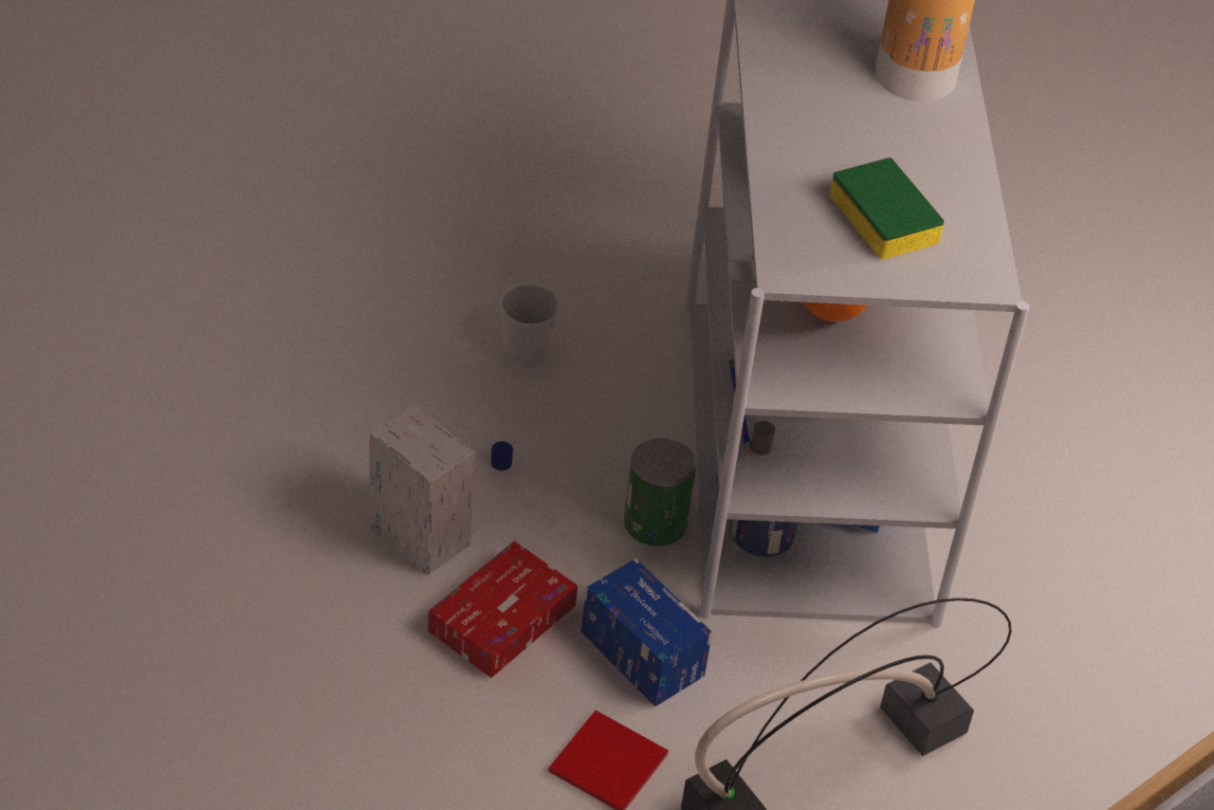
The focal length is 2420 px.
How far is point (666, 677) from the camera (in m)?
2.586
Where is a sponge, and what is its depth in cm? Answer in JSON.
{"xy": [886, 208], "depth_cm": 241.1}
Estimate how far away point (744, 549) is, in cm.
276.0
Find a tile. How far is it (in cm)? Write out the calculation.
Position in the image: (608, 761)
Opposite edges: (571, 739), (645, 782)
Span in the image = √((645 − 571)² + (782 − 739)²) = 86 px
Physical span ≈ 9.1 cm
Depth = focal length × physical span / span in the image = 2420 × 9.1 / 86 = 256.1 cm
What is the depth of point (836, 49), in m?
2.639
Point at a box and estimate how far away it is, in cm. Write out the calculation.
Position in the image: (646, 632)
Opposite edges: (596, 582), (696, 681)
Span in the image = √((696 − 596)² + (681 − 582)²) = 141 px
Physical span ≈ 15.3 cm
Depth = focal length × physical span / span in the image = 2420 × 15.3 / 141 = 262.6 cm
